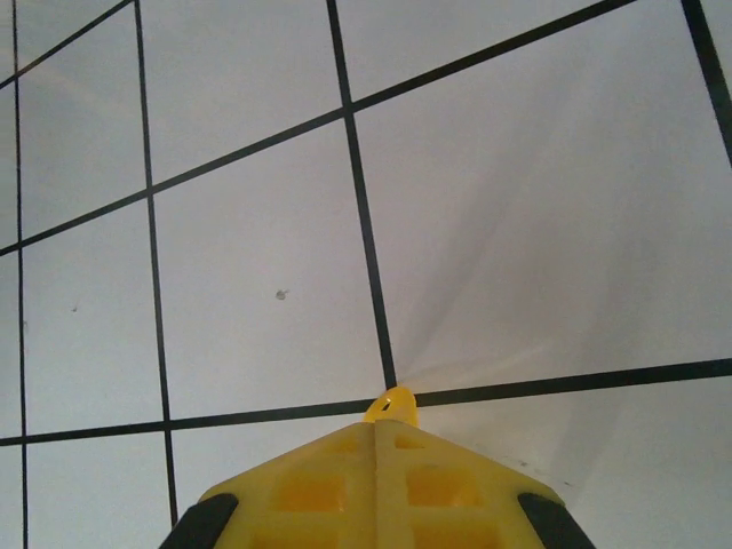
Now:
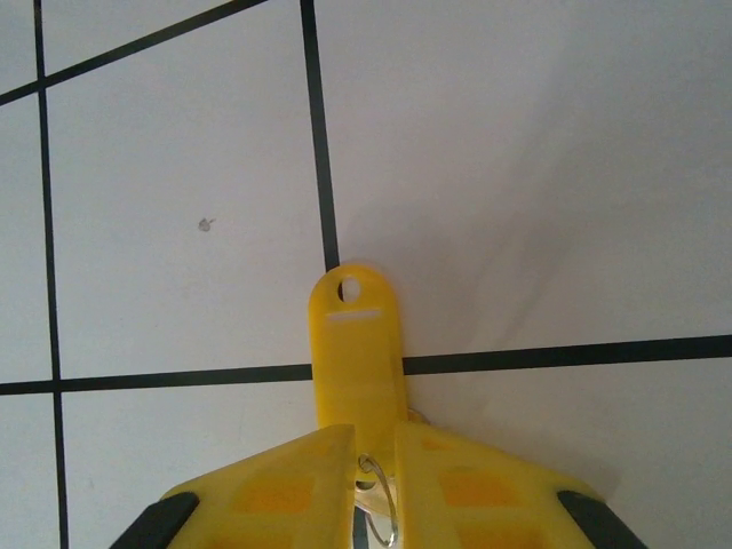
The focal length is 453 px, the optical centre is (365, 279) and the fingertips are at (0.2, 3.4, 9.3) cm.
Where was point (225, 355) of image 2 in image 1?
[300, 395]
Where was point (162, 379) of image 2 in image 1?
[251, 416]
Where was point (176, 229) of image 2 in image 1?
[258, 298]
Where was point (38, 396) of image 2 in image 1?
[152, 434]
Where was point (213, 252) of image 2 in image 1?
[288, 315]
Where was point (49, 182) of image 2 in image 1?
[157, 265]
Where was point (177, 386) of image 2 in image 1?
[263, 421]
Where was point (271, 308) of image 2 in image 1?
[335, 357]
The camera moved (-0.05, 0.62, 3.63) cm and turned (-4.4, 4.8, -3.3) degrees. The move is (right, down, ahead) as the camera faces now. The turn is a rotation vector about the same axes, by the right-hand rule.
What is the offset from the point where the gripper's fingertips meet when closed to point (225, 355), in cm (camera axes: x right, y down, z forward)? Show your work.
In image 1: (300, 395)
Lens distortion: small
Without the rotation = (300, 395) rotated by (4.4, -4.8, 3.3) degrees = (256, 355)
Shift in x = 256 - 225 = 31 px
Pixels from centre = 256 - 365 = -109 px
Depth = (focal length · move right - pixels from centre · move ahead) / shift = (453 · (-0.05) - (-109) · 3.63) / 31 = (-22.65 - (-395.67)) / 31 = 373.02 / 31 = 12.0 cm
Right of the camera = (x - centre x) · depth / focal length = (225 - 365) · 12.0 / 453 = -3.7 cm
Down from the camera = (y - centre y) · depth / focal length = (355 - 279) · 12.0 / 453 = 2.0 cm
Offset = (right, down, depth) - fingertips = (-3.7, 2.0, 12.0) - (0.2, 3.4, 9.3) = (-3.9, -1.4, 2.7) cm
Between the fingers? no
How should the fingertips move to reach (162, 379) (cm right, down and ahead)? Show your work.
In image 1: (251, 416)
Lens distortion: small
Without the rotation = (251, 416) rotated by (4.4, -4.8, 3.3) degrees = (206, 374)
Shift in x = 206 - 162 = 44 px
Pixels from centre = 206 - 365 = -159 px
Depth = (focal length · move right - pixels from centre · move ahead) / shift = (453 · (-0.05) - (-159) · 3.63) / 44 = (-22.65 - (-577.17)) / 44 = 554.52 / 44 = 12.6 cm
Right of the camera = (x - centre x) · depth / focal length = (162 - 365) · 12.6 / 453 = -5.6 cm
Down from the camera = (y - centre y) · depth / focal length = (379 - 279) · 12.6 / 453 = 2.8 cm
Offset = (right, down, depth) - fingertips = (-5.6, 2.8, 12.6) - (0.2, 3.4, 9.3) = (-5.8, -0.6, 3.3) cm
Between the fingers? no
